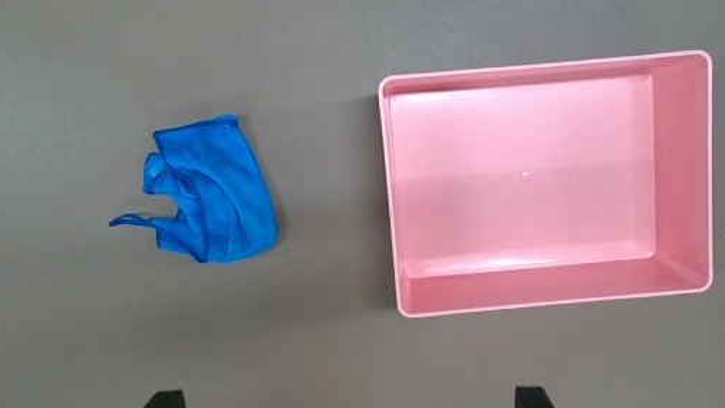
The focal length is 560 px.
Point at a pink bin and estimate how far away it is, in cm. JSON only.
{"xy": [549, 183], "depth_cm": 64.8}
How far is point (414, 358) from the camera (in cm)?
68.1
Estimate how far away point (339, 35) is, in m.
0.626
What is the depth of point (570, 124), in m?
0.639
